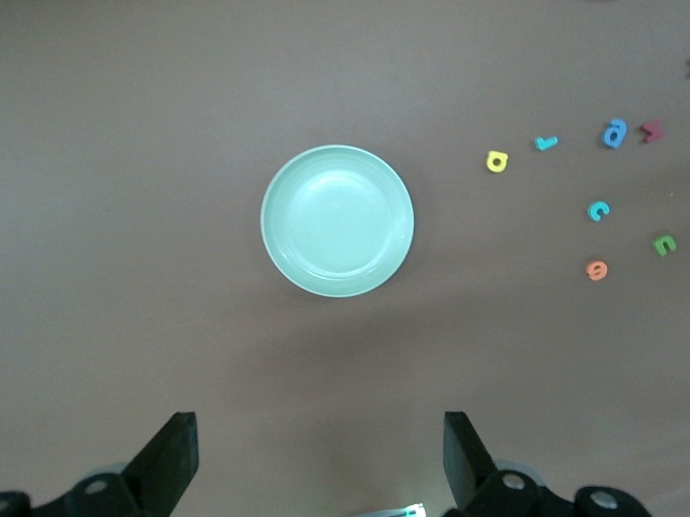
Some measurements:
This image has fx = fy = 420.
- Measured from the camera, is the point at <615, 32> farther than the point at <415, 433>? Yes or no?
= No
- Give the depth of the point at <235, 387> relative to the camera. In inches, please. Leave out the unit.
= 24.2
- Camera-to-point at <660, 499> range in inches? Leave out the unit.
= 25.3
